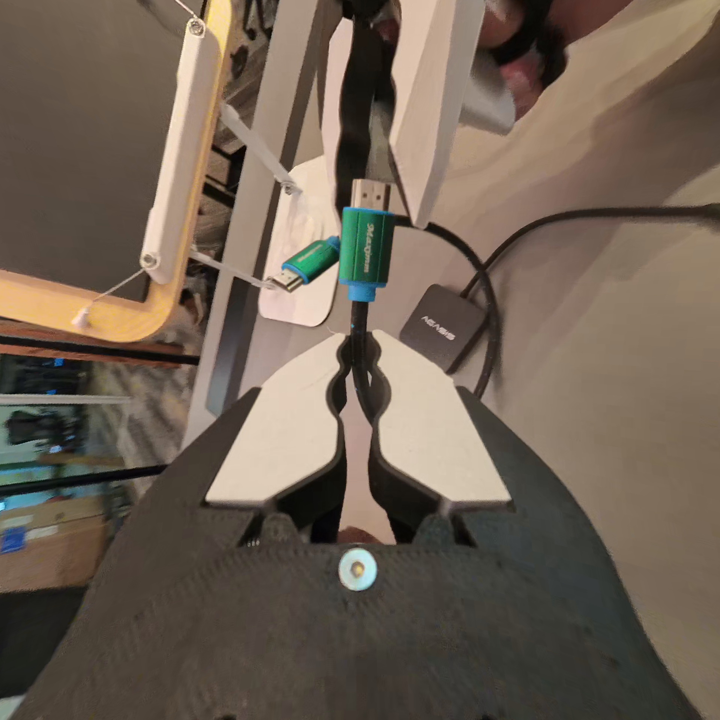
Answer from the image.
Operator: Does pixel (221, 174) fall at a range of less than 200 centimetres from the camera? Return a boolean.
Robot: false
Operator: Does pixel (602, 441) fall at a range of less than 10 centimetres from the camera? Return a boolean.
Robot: false
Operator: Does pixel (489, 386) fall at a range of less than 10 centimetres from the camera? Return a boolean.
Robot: false
